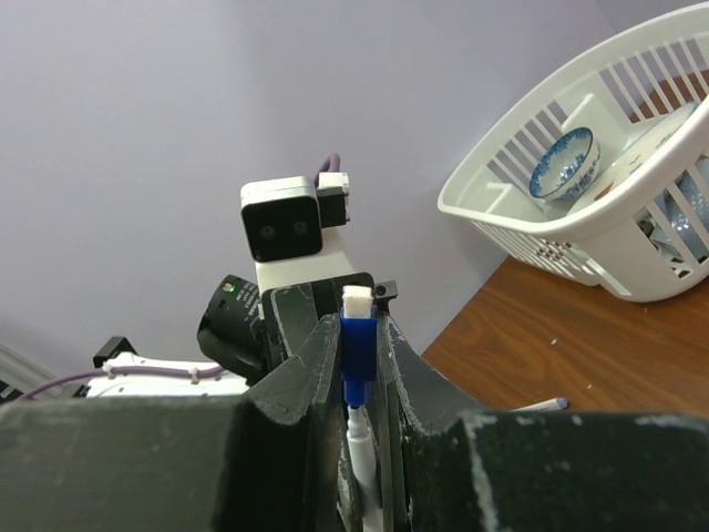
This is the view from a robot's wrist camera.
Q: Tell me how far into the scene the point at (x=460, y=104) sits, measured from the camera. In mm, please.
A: Approximately 716 mm.
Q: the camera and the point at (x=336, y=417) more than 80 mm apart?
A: Yes.
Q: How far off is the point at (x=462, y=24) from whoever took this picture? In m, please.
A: Approximately 0.69 m.
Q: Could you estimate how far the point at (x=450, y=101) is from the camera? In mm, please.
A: Approximately 711 mm.
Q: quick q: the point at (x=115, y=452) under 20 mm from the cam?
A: No.
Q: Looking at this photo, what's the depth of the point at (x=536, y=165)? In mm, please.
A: Approximately 703 mm.
